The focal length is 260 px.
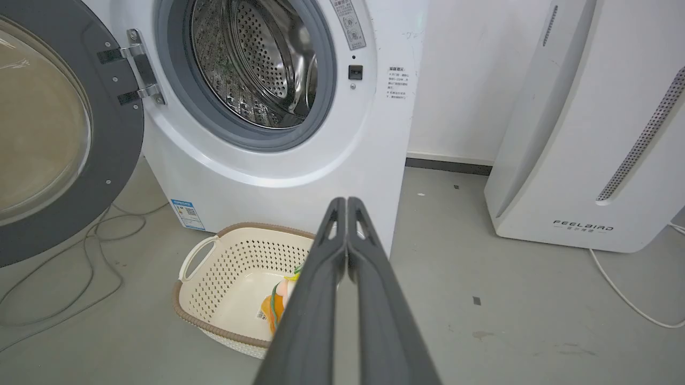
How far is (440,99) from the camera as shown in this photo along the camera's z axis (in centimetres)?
85.8

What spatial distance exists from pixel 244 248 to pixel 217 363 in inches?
9.35

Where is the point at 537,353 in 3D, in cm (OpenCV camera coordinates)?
(39.9, 33.5, 51.1)

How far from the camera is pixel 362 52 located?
1.295ft

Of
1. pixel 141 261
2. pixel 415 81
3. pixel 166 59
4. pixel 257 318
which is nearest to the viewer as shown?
pixel 415 81

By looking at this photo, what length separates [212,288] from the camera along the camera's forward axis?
22.38 inches

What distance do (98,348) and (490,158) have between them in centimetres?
122.4

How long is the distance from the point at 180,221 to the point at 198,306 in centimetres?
32.5

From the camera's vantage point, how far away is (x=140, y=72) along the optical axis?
1.594 ft

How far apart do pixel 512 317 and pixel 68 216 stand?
2.975 feet

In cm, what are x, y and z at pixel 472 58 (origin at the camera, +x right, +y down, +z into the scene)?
(38.7, -38.5, 76.3)

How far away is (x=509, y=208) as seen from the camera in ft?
2.259

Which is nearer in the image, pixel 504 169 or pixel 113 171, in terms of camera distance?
pixel 113 171

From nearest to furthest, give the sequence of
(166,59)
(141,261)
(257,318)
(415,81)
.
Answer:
1. (415,81)
2. (166,59)
3. (257,318)
4. (141,261)

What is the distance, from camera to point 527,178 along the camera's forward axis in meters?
0.622

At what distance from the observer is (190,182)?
0.633 metres

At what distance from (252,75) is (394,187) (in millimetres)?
570

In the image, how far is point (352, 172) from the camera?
51.0 centimetres

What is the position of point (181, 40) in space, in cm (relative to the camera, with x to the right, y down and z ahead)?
(-30.0, -28.0, 48.7)

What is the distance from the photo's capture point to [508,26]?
27.43 inches

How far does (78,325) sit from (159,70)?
0.602 metres

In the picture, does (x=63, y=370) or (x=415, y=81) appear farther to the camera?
(x=63, y=370)

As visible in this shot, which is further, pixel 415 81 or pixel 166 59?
pixel 166 59
